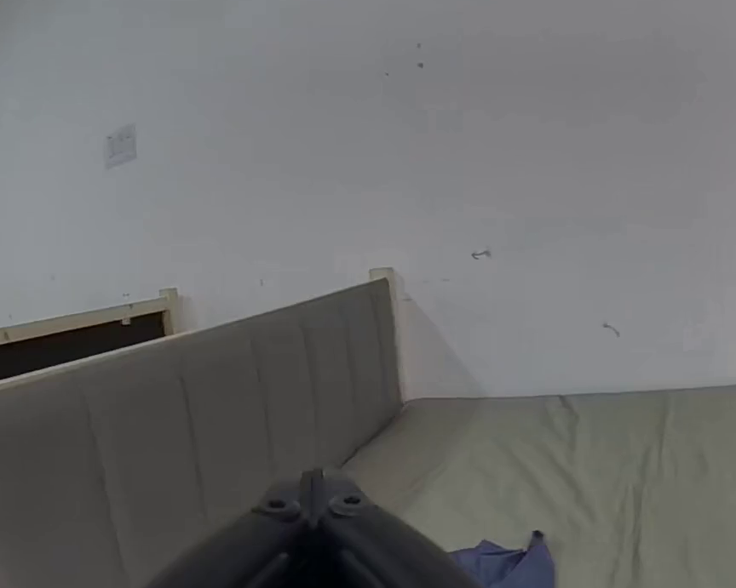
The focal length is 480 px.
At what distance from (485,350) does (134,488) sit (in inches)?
39.29

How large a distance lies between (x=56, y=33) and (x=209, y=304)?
1732mm

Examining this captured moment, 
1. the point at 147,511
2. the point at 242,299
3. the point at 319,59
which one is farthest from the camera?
the point at 242,299

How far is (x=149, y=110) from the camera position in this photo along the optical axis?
1.685 meters

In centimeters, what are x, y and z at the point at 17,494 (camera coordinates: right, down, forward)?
(-35.0, 21.3, 38.0)

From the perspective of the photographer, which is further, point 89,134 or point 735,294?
point 89,134

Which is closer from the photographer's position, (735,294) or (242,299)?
(735,294)

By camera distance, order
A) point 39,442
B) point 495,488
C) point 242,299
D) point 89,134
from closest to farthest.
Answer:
point 39,442, point 495,488, point 242,299, point 89,134

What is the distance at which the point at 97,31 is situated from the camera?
176.7 centimetres

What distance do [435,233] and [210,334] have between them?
78.9cm

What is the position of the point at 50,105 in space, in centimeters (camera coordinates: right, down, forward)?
(-158.5, -95.7, 196.7)

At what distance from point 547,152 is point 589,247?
26.2 cm

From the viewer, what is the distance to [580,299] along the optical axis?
3.897 feet

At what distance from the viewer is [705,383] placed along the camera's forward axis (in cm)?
107.0

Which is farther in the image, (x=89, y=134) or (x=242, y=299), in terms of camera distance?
(x=89, y=134)

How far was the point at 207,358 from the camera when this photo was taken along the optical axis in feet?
2.205

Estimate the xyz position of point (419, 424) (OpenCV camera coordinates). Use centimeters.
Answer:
(13.2, 32.4, 118.0)

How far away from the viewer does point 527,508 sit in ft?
2.363

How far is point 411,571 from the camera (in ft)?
0.241

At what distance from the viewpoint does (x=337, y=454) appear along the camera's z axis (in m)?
0.986

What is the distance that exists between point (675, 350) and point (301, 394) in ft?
3.096

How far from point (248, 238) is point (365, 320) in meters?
0.624

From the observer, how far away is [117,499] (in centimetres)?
49.6
